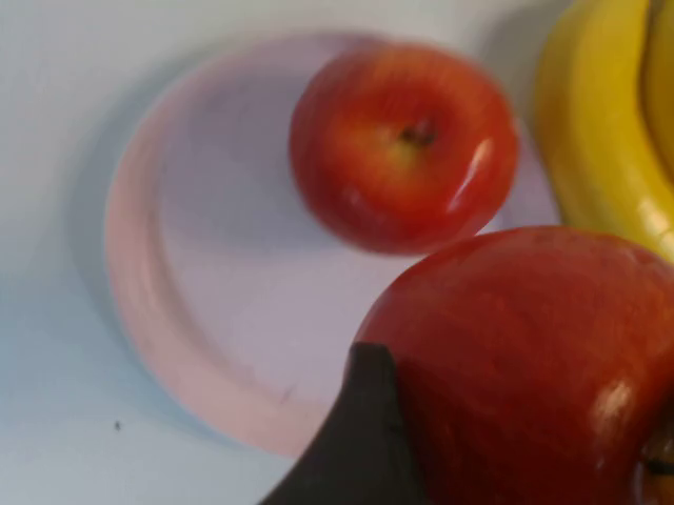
Operator: Looking at this photo, is point (x=255, y=429) or point (x=633, y=228) farther from where the picture was taken?
Robot: Point (x=255, y=429)
Operator: Looking at this photo, is point (x=384, y=145) or point (x=308, y=387) farther from where the picture was taken?
Robot: Point (x=308, y=387)
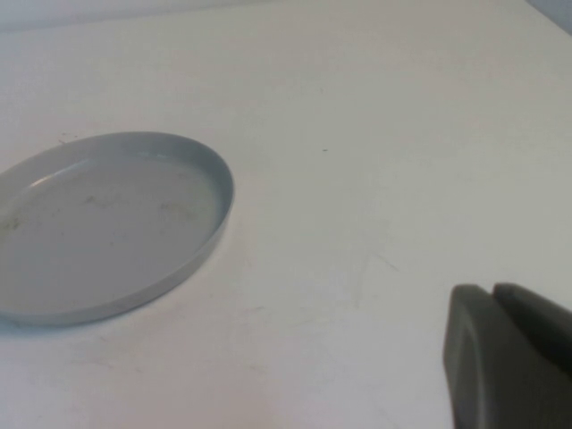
Operator: Looking at this photo, is point (x=189, y=368) or point (x=487, y=175) farther from where the picture was taken?
Robot: Point (x=487, y=175)
Operator: Looking at this photo, is point (x=273, y=154) or point (x=561, y=374) farther from where the picture was taken?
Robot: Point (x=273, y=154)
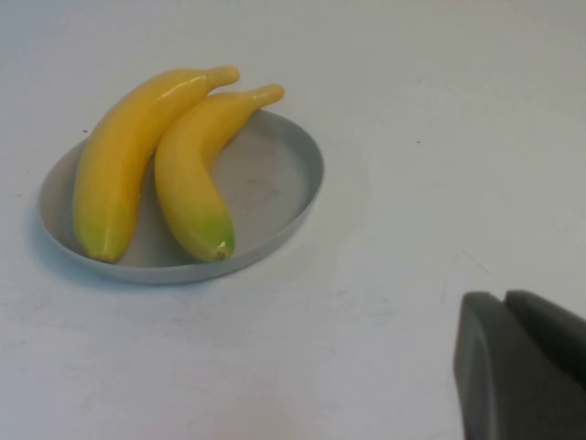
Operator: Looking at this photo, is point (x=117, y=35) or point (x=186, y=277) farther from where the picture was taken?
Robot: Point (x=117, y=35)
Operator: Looking at this photo, is point (x=254, y=110) or point (x=398, y=209) farther from where the picture was taken?
Robot: Point (x=254, y=110)
